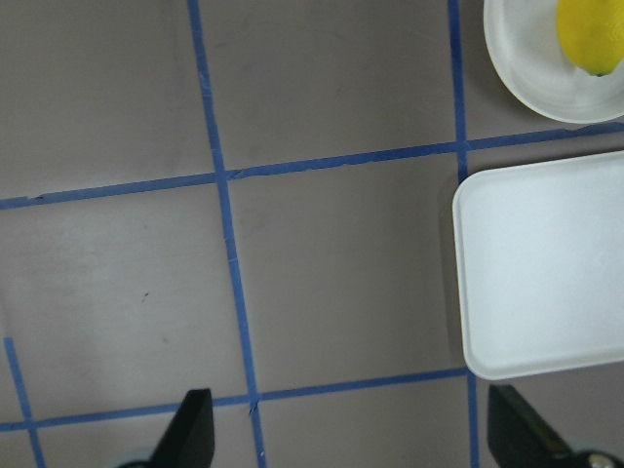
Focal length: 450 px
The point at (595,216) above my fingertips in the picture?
Yes.

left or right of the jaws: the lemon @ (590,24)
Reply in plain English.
Measured against the claw, the lemon @ (590,24) lies right.

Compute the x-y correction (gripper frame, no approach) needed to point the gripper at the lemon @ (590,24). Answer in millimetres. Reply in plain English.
To center the lemon @ (590,24) on the tool axis, the gripper moves 214 mm right and 205 mm up.

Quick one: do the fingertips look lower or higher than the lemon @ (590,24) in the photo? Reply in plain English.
The fingertips are lower in the photo.

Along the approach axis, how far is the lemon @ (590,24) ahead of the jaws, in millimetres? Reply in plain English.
Only counting the approach direction, the lemon @ (590,24) is forward of the fingertip plane by 233 mm.

